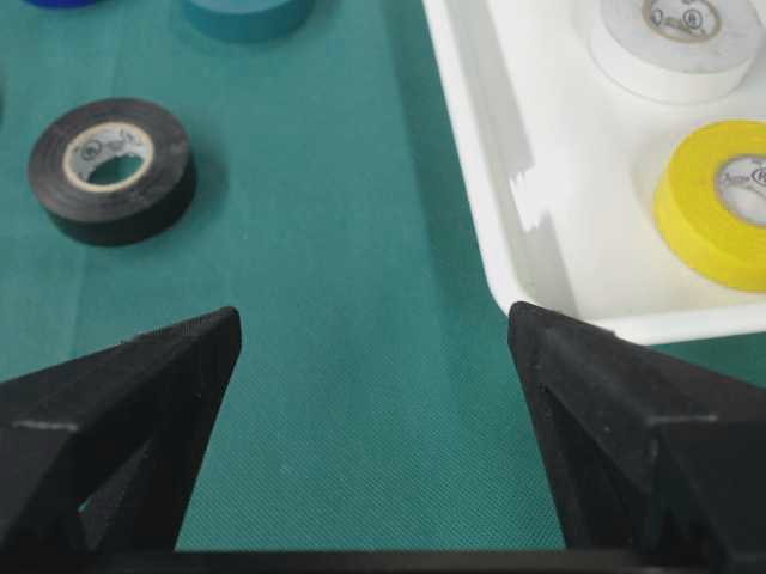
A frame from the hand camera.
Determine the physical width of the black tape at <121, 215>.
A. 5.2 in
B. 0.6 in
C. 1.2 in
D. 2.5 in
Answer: D
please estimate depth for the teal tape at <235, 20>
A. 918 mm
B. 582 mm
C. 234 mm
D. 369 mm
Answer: D
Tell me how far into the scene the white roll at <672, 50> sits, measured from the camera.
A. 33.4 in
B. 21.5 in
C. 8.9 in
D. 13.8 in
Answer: D
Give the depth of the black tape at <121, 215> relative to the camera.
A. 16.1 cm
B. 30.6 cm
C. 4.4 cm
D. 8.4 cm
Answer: B
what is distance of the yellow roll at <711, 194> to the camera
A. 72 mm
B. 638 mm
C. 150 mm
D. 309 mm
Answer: D
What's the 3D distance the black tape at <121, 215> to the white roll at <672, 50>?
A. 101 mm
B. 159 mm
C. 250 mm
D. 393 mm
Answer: C
